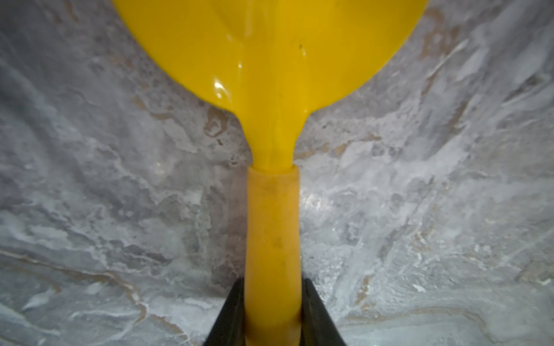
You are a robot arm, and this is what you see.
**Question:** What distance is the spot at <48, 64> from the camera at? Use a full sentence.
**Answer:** Relative to the camera, the spot at <48, 64> sits at a depth of 5 cm.

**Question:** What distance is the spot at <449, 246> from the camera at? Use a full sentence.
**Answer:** Relative to the camera, the spot at <449, 246> sits at a depth of 10 cm.

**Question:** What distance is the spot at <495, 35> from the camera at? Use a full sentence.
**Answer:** Relative to the camera, the spot at <495, 35> sits at a depth of 6 cm.

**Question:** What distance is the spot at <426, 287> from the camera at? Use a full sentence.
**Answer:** Relative to the camera, the spot at <426, 287> sits at a depth of 12 cm.

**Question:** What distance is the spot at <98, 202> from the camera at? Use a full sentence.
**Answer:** Relative to the camera, the spot at <98, 202> sits at a depth of 7 cm.

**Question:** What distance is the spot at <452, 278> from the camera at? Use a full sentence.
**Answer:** Relative to the camera, the spot at <452, 278> sits at a depth of 12 cm.

